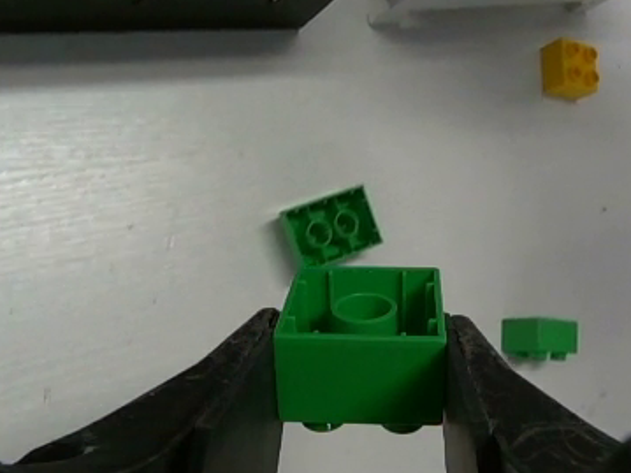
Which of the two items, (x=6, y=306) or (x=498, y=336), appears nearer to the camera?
(x=6, y=306)

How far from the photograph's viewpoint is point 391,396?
130 millimetres

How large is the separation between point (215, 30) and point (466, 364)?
0.281 metres

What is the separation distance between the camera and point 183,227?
329 mm

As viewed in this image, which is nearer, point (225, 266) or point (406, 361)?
point (406, 361)

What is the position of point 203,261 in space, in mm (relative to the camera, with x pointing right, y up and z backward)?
(-52, -12, -332)

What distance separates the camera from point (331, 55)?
378 millimetres

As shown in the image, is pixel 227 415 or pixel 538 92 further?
pixel 538 92

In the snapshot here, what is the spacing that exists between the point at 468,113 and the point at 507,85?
0.130 feet

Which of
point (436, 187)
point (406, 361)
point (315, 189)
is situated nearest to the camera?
point (406, 361)

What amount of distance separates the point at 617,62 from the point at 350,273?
41.7cm

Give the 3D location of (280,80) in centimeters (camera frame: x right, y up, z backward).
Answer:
(-1.7, 8.1, -36.2)

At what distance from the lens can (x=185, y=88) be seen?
0.339 m

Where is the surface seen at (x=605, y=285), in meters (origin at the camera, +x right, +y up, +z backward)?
(0.196, -0.033, -0.448)

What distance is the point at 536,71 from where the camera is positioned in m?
0.445

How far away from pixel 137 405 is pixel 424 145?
0.322 m

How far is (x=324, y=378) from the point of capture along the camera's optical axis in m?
0.130

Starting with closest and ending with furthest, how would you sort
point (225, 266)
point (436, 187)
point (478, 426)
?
1. point (478, 426)
2. point (225, 266)
3. point (436, 187)

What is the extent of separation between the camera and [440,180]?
1.307 feet

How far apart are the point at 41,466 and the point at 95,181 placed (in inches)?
10.26

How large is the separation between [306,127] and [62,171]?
0.398ft

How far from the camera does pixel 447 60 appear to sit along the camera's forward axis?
0.412 m

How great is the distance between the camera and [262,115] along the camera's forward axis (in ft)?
1.165
